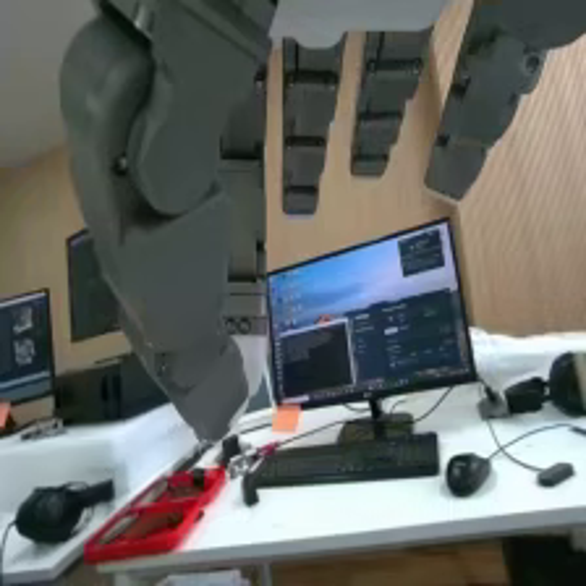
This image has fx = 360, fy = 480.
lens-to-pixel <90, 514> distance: 2.8 feet
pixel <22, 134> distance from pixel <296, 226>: 7.8 feet
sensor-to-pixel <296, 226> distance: 8.5 feet
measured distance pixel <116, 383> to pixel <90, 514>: 1.0 feet
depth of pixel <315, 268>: 3.4 feet
